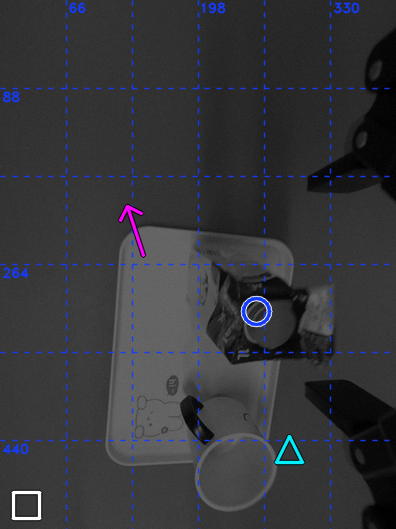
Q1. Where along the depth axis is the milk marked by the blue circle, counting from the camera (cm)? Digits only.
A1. 21.8

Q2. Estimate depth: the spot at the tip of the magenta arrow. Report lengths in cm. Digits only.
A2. 38.0

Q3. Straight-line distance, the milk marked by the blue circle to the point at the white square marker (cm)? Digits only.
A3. 42.9

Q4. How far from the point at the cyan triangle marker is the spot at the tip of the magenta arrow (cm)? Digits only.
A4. 42.1

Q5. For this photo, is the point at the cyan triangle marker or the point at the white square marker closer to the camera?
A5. point at the white square marker

